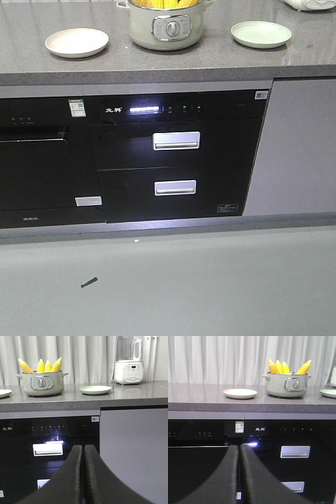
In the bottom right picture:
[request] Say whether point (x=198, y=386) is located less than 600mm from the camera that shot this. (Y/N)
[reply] N
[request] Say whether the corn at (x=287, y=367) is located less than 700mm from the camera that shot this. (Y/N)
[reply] N
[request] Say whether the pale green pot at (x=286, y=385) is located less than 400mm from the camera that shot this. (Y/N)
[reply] N
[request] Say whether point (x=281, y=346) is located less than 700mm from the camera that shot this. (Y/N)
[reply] N
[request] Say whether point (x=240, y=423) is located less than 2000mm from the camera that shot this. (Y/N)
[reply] Y
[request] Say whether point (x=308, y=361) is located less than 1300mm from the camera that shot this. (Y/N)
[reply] Y
